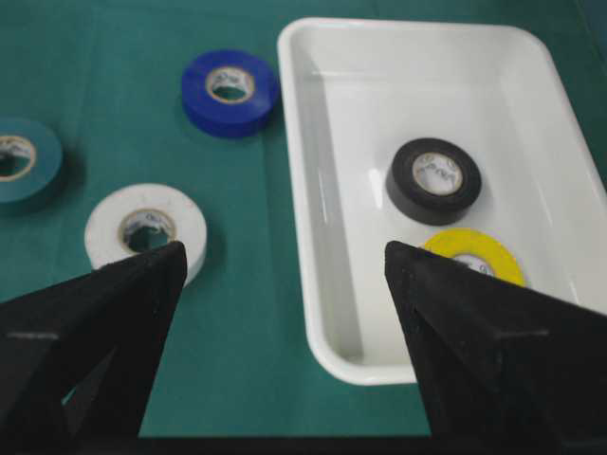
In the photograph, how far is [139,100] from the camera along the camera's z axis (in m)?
0.46

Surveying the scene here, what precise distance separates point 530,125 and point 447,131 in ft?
0.22

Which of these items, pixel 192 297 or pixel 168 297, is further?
pixel 192 297

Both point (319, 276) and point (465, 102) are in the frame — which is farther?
point (465, 102)

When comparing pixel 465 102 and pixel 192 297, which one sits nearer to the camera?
pixel 192 297

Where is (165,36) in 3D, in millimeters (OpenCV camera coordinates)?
(-110, -163, 500)

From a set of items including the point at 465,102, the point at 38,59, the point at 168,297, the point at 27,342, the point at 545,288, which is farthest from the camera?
the point at 465,102

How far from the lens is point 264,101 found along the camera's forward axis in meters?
0.46

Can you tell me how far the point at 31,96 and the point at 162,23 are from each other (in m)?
0.12

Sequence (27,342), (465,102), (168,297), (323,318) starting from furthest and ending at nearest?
(465,102), (323,318), (168,297), (27,342)

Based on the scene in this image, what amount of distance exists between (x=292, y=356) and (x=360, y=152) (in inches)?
6.72

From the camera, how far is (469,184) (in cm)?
43.8

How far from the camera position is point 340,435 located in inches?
14.24

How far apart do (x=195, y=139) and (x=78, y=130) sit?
3.28 inches

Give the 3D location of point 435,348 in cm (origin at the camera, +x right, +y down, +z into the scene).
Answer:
(2.8, 2.3, 12.8)

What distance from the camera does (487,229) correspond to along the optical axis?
0.45 m

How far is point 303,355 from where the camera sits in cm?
38.2

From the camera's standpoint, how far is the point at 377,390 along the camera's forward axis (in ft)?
1.24

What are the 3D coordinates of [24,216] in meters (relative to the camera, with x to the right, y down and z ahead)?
(-0.179, -0.013, 0.399)

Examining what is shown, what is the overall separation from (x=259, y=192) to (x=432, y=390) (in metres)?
0.33

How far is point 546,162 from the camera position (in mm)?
472

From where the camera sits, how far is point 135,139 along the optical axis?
0.44 meters

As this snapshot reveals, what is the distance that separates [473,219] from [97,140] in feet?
0.91
